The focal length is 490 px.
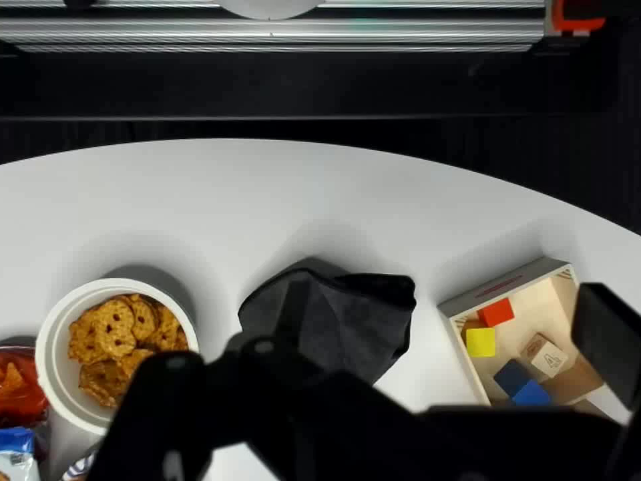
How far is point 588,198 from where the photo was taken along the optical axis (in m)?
1.270

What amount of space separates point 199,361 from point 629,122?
145.5 centimetres

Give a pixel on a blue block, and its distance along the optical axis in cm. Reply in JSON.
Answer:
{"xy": [531, 393], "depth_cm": 47.2}

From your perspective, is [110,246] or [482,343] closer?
[482,343]

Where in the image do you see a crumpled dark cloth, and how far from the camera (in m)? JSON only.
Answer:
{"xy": [352, 321], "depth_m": 0.474}

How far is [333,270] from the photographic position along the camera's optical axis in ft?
1.749

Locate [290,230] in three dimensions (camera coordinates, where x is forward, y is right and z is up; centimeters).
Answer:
(53.2, -3.1, 1.1)

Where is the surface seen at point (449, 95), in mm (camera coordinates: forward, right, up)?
(425, 114, 127)

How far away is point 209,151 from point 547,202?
1.209 feet

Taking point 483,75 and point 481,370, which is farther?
point 481,370

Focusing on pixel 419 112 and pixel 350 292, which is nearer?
pixel 419 112

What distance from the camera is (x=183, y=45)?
416mm

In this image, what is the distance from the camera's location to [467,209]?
0.524m

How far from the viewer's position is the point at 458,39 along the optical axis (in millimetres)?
389

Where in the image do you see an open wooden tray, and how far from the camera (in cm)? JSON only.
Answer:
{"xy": [559, 287], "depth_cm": 50.8}

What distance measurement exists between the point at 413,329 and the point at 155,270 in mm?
287

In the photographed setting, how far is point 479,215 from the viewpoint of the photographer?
20.64 inches

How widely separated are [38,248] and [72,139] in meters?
0.766

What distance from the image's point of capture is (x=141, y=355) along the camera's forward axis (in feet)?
1.651

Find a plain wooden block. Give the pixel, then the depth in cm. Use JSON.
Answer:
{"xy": [545, 357], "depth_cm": 49.9}

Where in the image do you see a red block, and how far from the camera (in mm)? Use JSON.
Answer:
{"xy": [496, 311], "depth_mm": 495}

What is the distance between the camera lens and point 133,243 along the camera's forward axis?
538mm

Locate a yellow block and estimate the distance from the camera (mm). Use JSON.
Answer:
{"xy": [480, 342], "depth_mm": 485}
